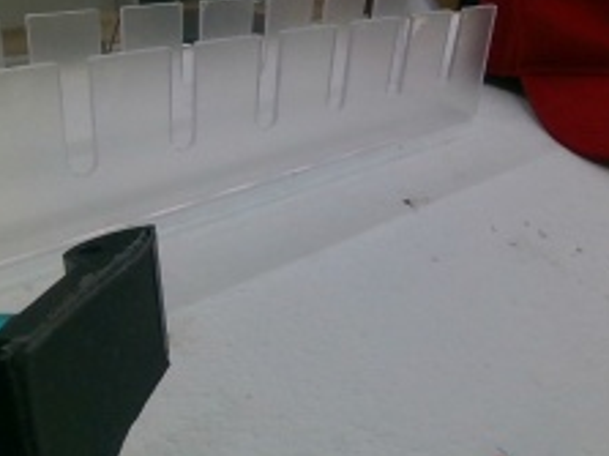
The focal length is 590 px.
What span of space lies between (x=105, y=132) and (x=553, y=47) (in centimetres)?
28.2

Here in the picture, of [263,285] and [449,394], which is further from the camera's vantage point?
[263,285]

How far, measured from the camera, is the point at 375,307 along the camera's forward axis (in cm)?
20.3

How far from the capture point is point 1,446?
65 mm

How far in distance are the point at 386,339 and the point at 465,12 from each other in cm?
19.5

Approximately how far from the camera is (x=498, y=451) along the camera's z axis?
0.15 meters

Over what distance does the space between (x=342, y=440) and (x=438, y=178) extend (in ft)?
0.53

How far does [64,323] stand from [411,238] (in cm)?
18.3

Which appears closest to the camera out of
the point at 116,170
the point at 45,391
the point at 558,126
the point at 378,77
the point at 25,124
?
the point at 45,391

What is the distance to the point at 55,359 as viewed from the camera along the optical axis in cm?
6.9

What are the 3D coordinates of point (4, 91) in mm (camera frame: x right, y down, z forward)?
(-92, -42, 190)

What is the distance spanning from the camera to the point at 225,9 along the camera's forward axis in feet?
0.93

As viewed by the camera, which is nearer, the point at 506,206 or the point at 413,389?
the point at 413,389

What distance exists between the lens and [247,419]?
162 millimetres

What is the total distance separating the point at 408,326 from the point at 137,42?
173 millimetres

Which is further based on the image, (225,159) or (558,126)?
(558,126)

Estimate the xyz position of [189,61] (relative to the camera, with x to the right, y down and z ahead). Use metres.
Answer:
(-0.042, -0.062, 0.224)

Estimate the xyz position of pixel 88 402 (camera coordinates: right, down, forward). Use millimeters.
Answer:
(-27, 22, 76)

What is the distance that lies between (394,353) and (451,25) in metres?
0.19

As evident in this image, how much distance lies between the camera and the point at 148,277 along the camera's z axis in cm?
9.6

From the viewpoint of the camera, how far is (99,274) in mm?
83

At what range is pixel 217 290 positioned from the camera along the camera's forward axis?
20.8 centimetres

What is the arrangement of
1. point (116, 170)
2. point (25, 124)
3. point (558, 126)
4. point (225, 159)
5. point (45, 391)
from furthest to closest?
point (558, 126) → point (225, 159) → point (116, 170) → point (25, 124) → point (45, 391)
